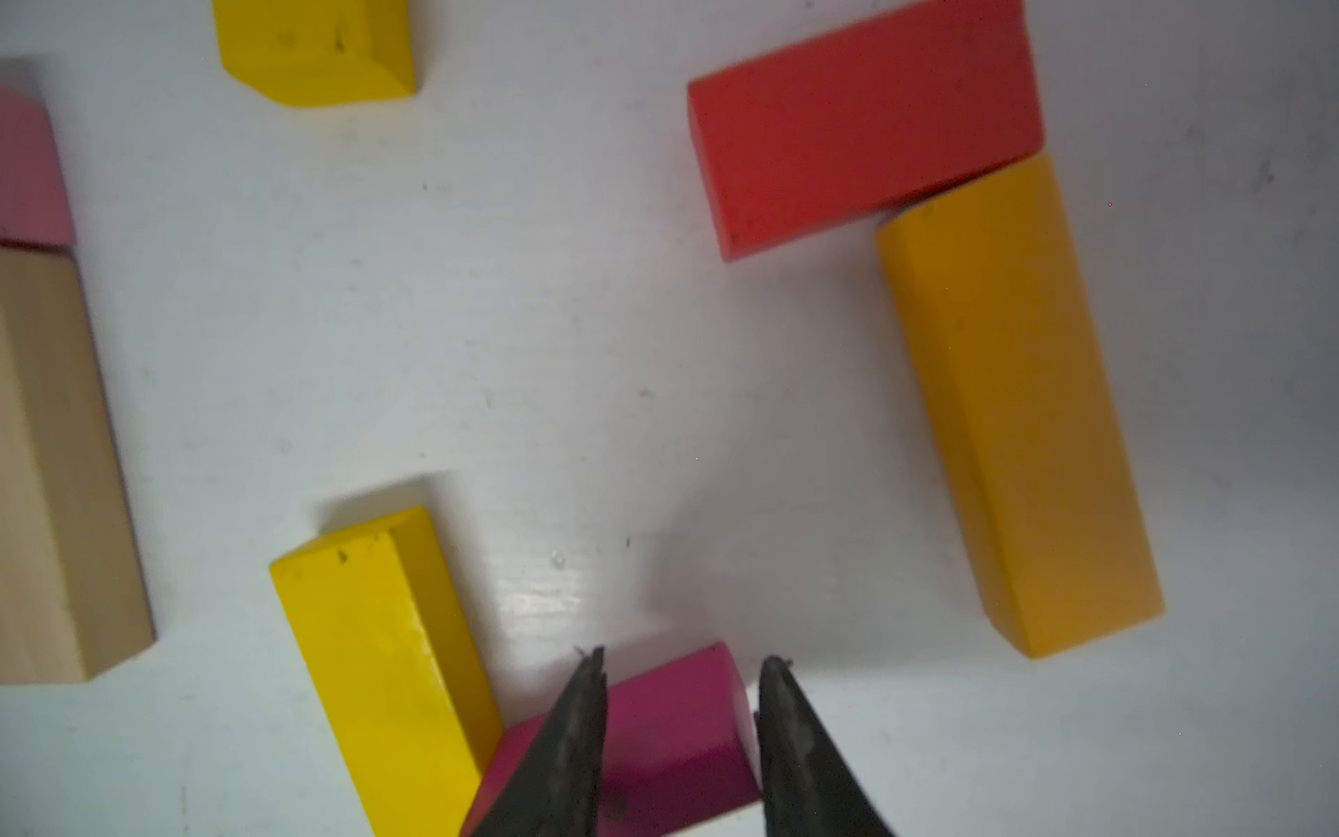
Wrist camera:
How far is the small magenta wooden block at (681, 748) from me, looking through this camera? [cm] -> 8.7 cm
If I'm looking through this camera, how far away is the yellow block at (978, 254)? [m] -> 0.088 m
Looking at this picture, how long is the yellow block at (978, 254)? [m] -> 0.090 m
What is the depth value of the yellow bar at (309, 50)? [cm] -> 8.6 cm
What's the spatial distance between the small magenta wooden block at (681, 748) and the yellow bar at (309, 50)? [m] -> 0.138 m
